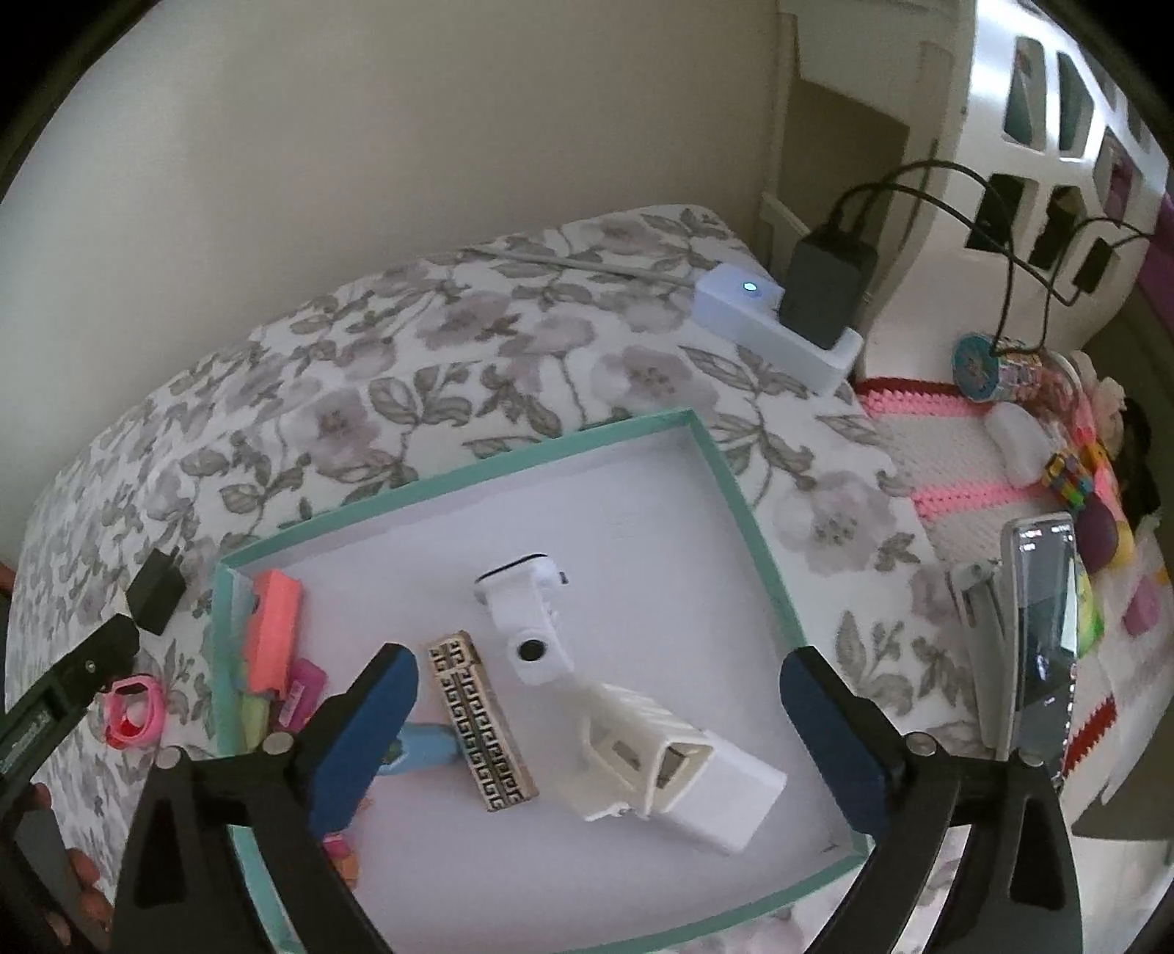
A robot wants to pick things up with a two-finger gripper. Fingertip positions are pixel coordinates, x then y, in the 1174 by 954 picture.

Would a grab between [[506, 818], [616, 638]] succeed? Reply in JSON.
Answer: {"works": false, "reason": "slips"}

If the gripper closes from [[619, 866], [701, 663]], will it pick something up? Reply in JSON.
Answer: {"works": true}

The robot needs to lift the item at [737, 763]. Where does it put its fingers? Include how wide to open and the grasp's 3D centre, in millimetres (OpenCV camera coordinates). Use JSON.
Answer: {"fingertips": [[616, 866], [704, 665]], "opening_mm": 90, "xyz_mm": [26, 97, 152]}

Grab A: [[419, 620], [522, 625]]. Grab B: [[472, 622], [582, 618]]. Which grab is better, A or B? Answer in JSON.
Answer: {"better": "B", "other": "finger_hits_object"}

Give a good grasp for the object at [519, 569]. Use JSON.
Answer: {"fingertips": [[464, 635], [591, 621]]}

